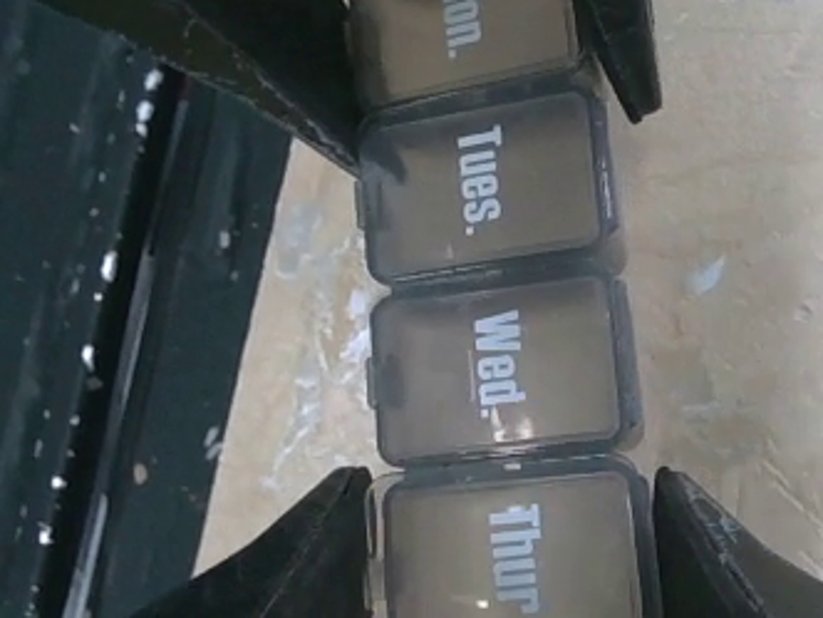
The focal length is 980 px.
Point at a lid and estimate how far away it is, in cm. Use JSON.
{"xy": [509, 371], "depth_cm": 14.4}
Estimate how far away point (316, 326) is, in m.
0.24
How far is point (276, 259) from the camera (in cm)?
24.3
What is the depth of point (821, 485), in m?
0.21
